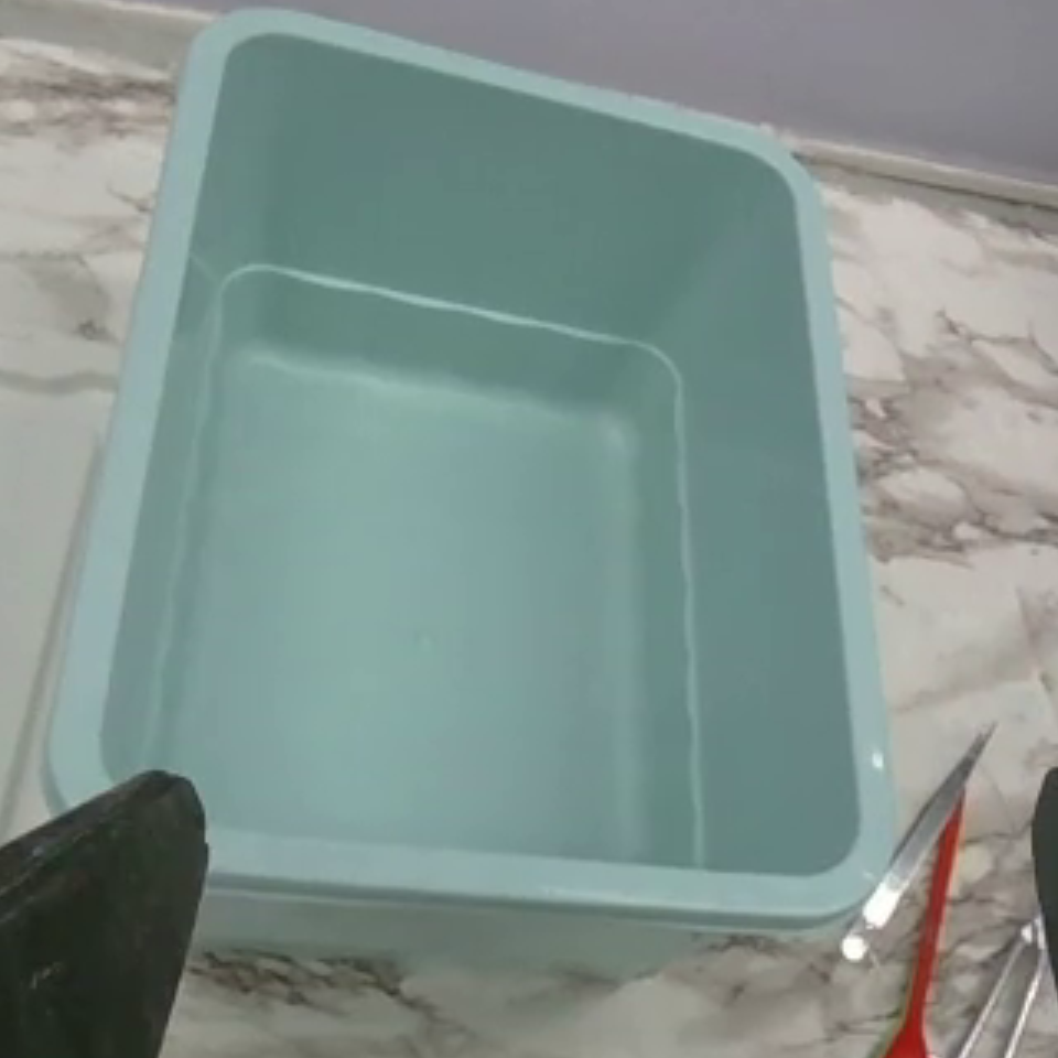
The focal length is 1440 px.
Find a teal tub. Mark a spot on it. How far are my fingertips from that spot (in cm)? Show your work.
Where the fingertips would meet: pixel (624, 804), depth ≈ 14.9 cm
Teal tub: pixel (471, 623), depth ≈ 53.6 cm
Ahead = object depth − fingertip depth = 53.6 − 14.9 = 38.7 cm
Right of the fingertips ≈ -7.6 cm
Down from the fingertips ≈ -1.8 cm
Straight-line distance = √(ahead² + right² + down²) = √(38.7² + (-7.6)² + (-1.8)²) = 39.5 cm
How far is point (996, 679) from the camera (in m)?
0.62
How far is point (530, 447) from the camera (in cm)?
58.4
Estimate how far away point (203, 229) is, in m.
0.43
